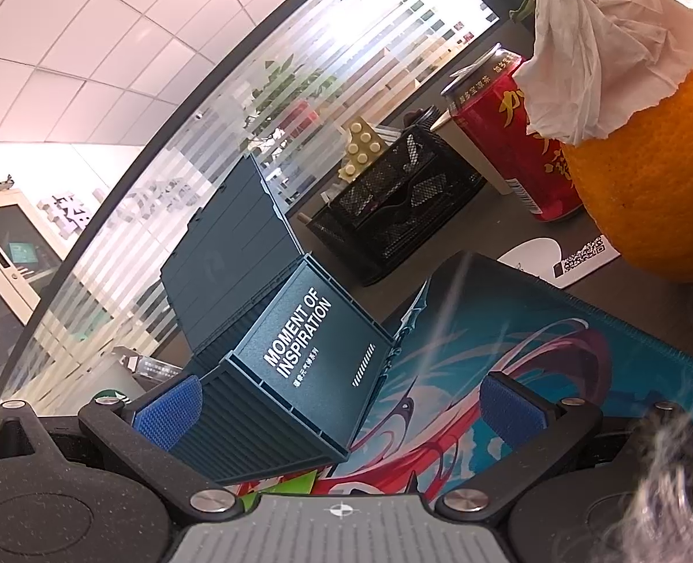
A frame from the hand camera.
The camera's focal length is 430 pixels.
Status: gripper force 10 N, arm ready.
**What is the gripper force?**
10 N

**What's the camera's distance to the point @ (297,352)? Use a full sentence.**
The camera is separated from the point @ (297,352) by 26.6 centimeters.

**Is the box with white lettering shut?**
No, its lid is open.

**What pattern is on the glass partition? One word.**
Stripes

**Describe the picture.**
A gripper reaches toward an open dark blue box on a desk, with a colorful mat, a black mesh organizer, a red can and a large orange object nearby, in front of a glass partition.

